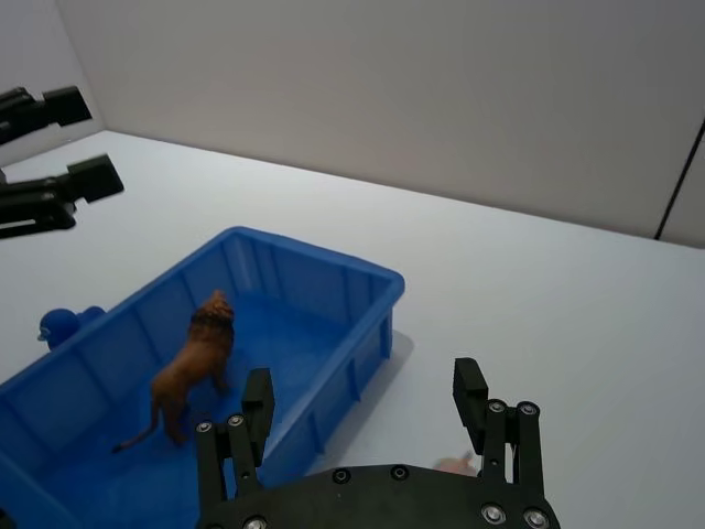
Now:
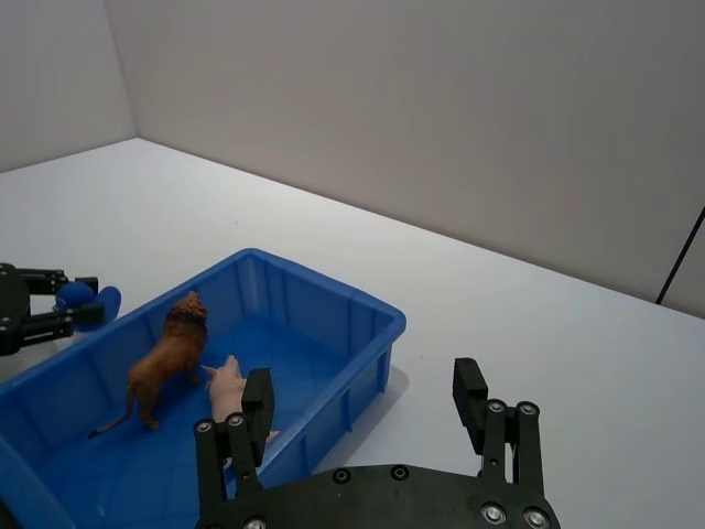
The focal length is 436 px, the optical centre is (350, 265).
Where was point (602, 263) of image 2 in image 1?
[597, 206]
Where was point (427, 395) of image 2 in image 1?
[434, 355]
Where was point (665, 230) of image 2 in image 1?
[660, 163]
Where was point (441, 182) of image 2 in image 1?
[425, 140]
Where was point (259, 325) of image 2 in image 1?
[254, 305]
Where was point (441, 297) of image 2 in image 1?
[437, 256]
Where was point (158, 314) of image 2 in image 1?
[147, 304]
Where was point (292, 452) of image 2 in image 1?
[301, 427]
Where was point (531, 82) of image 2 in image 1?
[509, 21]
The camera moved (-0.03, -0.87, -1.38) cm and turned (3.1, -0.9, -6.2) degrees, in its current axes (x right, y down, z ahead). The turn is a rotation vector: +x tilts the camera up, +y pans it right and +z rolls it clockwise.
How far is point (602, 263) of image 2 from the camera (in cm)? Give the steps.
Match in image 1: (597, 206)
Lens distortion: small
Without the rotation = (597, 206) rotated by (-3.1, 0.9, 6.2) degrees = (609, 257)
Parallax in x = 609 − 602 = 7 px, too small to triangulate
Depth by eye ≈ 48.6 cm
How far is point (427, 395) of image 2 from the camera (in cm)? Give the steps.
Match in image 1: (434, 355)
Lens distortion: small
Without the rotation = (434, 355) rotated by (-3.1, 0.9, 6.2) degrees = (431, 389)
Parallax in y = 389 − 395 = -6 px, too small to triangulate
Depth by eye ≈ 36.1 cm
